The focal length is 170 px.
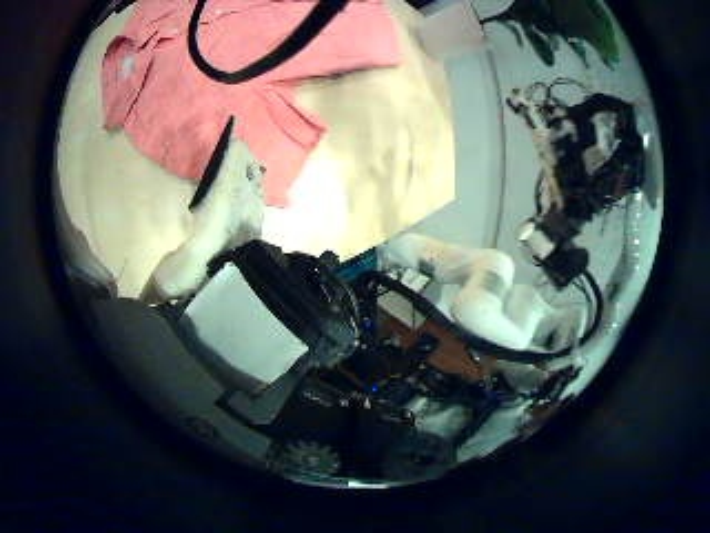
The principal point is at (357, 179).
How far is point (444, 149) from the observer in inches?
21.76

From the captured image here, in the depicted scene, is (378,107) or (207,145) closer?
(207,145)

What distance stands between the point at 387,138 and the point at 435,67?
413mm

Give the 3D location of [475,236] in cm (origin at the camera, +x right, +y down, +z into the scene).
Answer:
(80.0, 38.3, 95.4)

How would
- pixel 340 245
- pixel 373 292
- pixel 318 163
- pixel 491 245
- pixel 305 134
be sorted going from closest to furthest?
pixel 305 134 < pixel 318 163 < pixel 340 245 < pixel 373 292 < pixel 491 245

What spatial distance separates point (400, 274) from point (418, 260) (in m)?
0.150

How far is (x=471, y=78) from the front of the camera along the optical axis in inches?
31.09

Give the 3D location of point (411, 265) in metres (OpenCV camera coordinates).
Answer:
(0.129, 0.204, 0.365)

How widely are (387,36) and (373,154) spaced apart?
0.312 metres

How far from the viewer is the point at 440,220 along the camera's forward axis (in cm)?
114.4

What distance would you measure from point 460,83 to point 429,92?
2.103 feet

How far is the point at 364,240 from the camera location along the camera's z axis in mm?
347

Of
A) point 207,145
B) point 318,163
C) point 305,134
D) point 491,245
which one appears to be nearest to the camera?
point 207,145

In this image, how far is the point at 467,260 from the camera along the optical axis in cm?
27.9

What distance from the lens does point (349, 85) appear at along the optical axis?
0.966 feet

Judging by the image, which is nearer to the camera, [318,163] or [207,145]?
[207,145]

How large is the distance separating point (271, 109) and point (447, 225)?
1263 mm

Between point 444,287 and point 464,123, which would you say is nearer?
point 464,123

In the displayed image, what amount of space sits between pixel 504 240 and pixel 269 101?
1.311 metres

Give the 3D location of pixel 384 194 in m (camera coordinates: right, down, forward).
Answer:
(0.061, 0.032, 0.373)

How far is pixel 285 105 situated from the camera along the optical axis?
0.205m

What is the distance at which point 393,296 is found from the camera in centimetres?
104.9

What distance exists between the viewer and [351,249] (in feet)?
1.073
